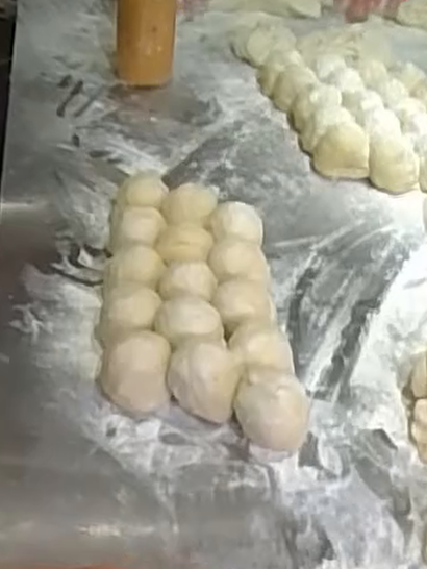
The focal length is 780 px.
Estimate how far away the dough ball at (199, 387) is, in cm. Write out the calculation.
Edge pixels: (203, 338), (204, 421)
Physical size ≈ 5.9 cm
Apparent size = sqrt((204 - 203)^2 + (421 - 338)^2) = 83 px
Depth = focal length * physical size / apparent size = 780 * 5.9 / 83 = 55.4 cm
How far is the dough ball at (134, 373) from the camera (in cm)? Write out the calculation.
Edge pixels: (137, 330), (137, 416)
Physical size ≈ 6.2 cm
Apparent size = 416 - 330 = 86 px
Depth = focal length * physical size / apparent size = 780 * 6.2 / 86 = 56.2 cm
